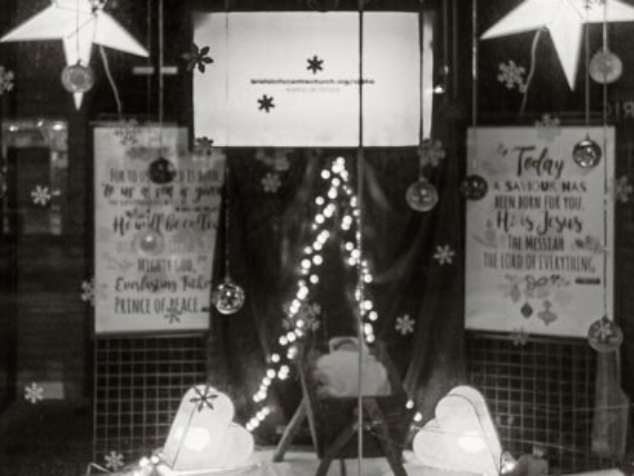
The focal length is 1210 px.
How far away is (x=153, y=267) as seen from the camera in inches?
170

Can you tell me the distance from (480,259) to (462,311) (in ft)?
0.65

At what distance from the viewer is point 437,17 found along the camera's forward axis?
415 cm

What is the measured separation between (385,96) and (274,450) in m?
1.29

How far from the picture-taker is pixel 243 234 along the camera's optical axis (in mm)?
4264

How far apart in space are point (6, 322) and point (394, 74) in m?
1.68

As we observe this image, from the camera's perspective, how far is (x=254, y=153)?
4201 mm

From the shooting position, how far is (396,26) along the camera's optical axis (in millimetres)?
4103

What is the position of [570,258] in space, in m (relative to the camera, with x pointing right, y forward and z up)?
(0.90, 4.24, -0.07)

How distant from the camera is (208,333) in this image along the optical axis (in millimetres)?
4301

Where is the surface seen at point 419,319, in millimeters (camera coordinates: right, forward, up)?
(360, 4230, -287)

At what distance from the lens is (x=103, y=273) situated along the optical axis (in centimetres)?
435

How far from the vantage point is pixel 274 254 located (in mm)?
4260

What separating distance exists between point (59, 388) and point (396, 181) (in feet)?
4.73

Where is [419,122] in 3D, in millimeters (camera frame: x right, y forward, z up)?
(352, 4146, 397)

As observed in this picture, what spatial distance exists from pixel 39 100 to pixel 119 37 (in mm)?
378

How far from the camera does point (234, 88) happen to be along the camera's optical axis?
412cm

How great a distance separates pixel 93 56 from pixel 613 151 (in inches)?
73.5
